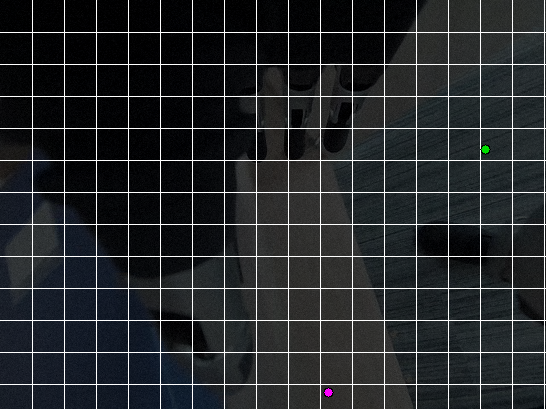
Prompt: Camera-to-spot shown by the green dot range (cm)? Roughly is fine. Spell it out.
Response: fifty-one centimetres

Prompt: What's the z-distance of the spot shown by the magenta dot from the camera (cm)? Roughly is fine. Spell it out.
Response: fifty-two centimetres

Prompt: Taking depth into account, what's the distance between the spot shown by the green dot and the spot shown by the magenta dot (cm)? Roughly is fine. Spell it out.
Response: fifty-eight centimetres

